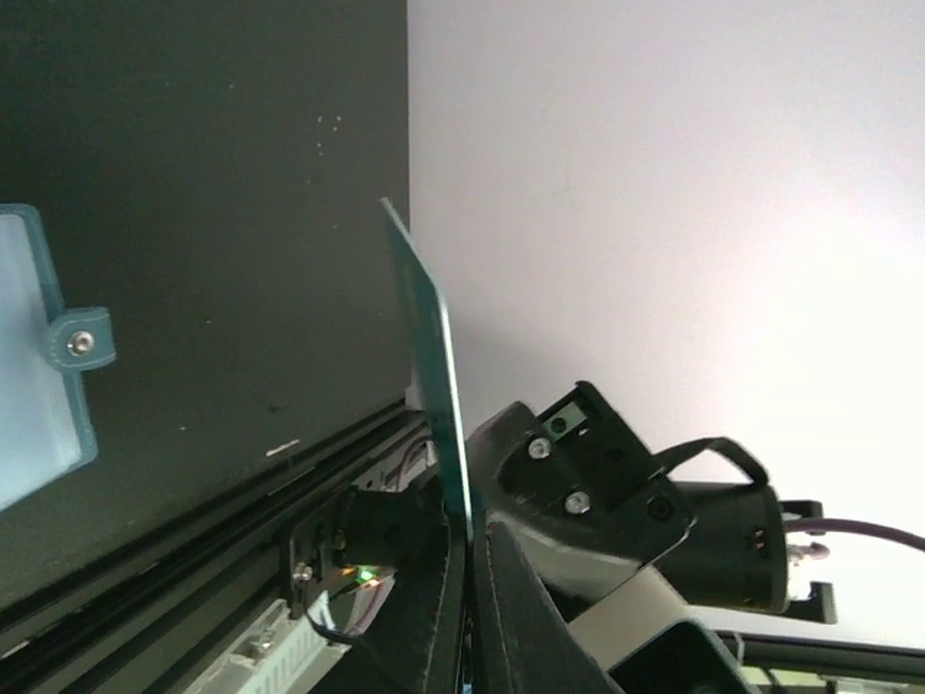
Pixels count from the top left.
Operator: Is the holder near (29, 363) left or right of the gripper, and by how much? [centimeters] Round it. Reply in plain English.
Robot: Estimate: 16 cm left.
Operator: How far ahead of the fingertips is the holder near (29, 363), measured along the gripper's pointing direction? [centimeters] Round it. Reply in plain English.
Robot: About 10 cm along the axis.
